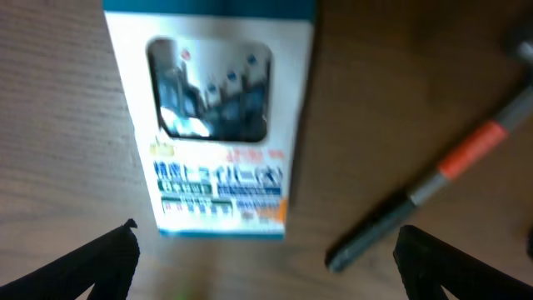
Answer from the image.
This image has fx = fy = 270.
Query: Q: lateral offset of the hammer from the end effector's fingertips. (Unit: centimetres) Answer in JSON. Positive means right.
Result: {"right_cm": 9.0}
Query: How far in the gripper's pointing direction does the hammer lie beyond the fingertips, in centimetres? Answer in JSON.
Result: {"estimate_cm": 6.9}
